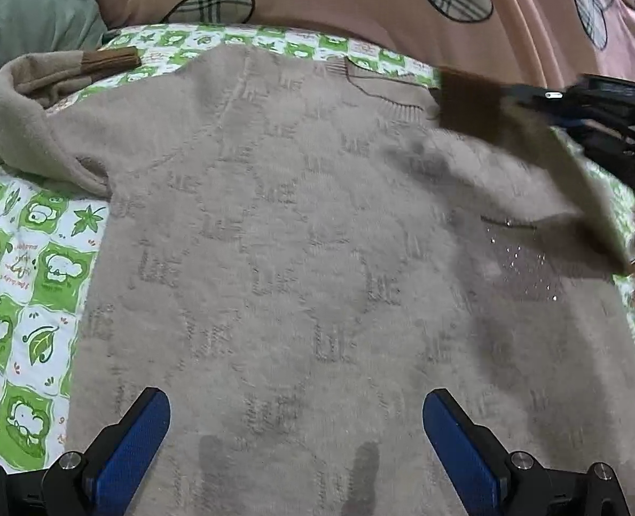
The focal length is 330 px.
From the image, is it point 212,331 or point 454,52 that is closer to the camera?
point 212,331

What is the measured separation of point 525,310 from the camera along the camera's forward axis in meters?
0.23

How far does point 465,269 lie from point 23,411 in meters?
0.31

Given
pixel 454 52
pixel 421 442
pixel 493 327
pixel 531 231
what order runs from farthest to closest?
pixel 454 52 → pixel 531 231 → pixel 493 327 → pixel 421 442

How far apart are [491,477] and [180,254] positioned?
182 millimetres

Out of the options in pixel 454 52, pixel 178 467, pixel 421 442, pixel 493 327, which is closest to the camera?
pixel 178 467

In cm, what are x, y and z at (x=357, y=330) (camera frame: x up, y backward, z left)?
(-4.0, -18.0, -2.2)

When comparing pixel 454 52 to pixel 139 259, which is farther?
pixel 454 52

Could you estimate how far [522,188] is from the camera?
32.6 centimetres

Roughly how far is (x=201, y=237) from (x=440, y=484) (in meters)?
0.20

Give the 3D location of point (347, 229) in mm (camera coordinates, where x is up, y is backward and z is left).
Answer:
(20, -223, -20)

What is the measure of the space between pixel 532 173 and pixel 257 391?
0.40 meters

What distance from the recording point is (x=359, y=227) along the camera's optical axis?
22.7 centimetres

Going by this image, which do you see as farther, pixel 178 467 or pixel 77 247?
pixel 77 247

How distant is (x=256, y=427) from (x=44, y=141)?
246 mm

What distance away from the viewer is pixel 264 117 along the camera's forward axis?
27.1 centimetres

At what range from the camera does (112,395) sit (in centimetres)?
12.5

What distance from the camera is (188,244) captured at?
0.19m

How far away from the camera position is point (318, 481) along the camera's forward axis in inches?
4.95

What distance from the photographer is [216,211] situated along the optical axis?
0.21 m

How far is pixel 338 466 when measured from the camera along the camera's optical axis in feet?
0.43

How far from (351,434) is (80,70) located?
1.372ft

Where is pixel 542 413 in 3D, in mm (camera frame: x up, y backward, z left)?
(-105, -179, -167)
